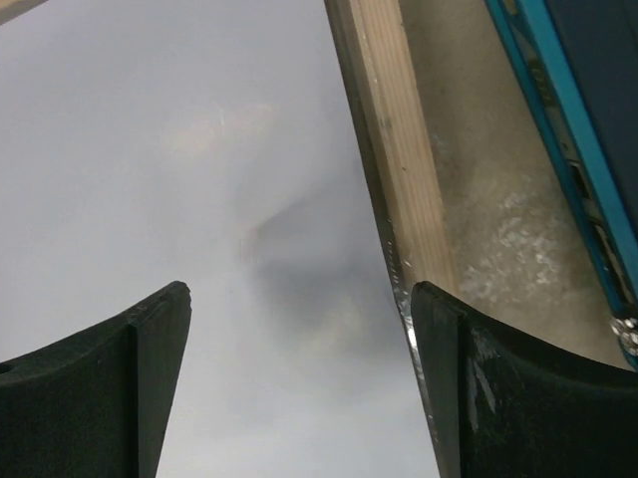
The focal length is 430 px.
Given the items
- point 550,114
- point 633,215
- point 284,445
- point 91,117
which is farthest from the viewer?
point 284,445

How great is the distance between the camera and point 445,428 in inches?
4.57

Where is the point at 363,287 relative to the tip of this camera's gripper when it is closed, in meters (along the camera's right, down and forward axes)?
(0.026, 0.003, 0.039)

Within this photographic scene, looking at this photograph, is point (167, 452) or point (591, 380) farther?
point (167, 452)

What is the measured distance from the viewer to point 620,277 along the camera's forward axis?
5.68 inches

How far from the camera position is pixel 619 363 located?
0.582 ft

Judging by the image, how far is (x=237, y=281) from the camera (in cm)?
19.9

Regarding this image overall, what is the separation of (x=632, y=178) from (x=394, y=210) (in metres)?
0.072

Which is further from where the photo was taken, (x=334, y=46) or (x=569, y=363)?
(x=334, y=46)

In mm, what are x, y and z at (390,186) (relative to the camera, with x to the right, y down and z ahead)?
(26, -19, 160)

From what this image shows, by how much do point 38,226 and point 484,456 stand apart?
8.65 inches

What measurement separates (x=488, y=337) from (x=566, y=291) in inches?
3.97

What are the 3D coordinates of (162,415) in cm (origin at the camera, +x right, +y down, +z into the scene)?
(-4.4, 5.0, 12.0)

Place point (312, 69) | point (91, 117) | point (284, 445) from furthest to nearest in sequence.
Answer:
point (284, 445) > point (91, 117) > point (312, 69)

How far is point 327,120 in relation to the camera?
0.174m

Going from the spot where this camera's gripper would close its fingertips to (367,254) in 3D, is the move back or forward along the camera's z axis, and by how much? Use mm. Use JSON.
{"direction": "forward", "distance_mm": 35}

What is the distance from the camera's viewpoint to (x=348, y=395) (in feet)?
0.669

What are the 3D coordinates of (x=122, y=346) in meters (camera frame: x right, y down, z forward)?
(-0.043, 0.023, 0.093)

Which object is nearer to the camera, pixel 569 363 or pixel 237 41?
pixel 569 363

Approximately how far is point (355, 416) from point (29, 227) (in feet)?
0.614

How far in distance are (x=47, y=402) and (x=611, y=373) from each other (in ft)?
0.300

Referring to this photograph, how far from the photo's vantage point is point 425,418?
200 mm

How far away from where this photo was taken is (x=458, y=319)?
0.107 metres

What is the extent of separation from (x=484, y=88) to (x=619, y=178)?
6.0 cm

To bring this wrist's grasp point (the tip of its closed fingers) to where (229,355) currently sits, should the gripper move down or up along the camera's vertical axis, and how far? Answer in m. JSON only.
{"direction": "down", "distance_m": 0.039}

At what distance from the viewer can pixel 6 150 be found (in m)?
0.204

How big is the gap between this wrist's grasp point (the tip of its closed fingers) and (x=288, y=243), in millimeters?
44
